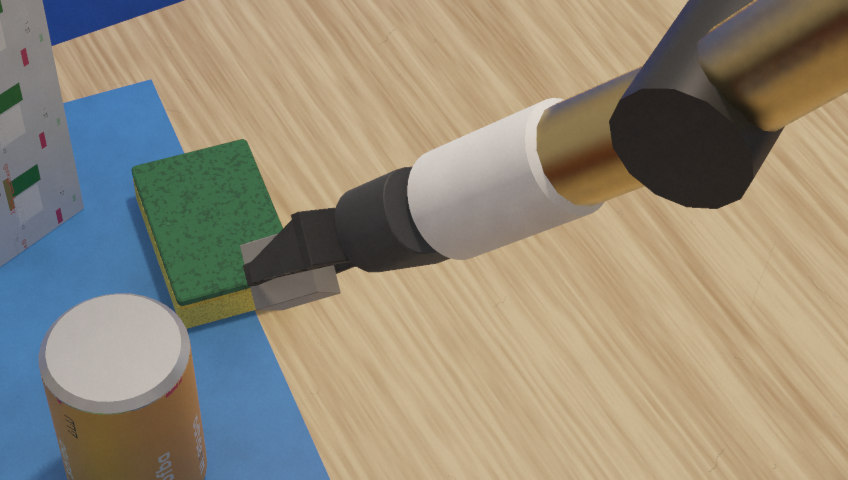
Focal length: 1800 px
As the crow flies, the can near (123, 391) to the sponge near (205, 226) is 19.6 cm.
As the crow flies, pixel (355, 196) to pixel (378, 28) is 46.5 cm.
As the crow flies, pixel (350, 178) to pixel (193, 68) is 14.2 cm.
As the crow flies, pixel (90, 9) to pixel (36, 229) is 38.4 cm.
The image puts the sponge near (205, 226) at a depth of 104.2 cm.
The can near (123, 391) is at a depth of 86.4 cm.
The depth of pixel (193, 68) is 116.8 cm.
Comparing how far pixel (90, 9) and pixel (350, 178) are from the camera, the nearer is pixel (350, 178).
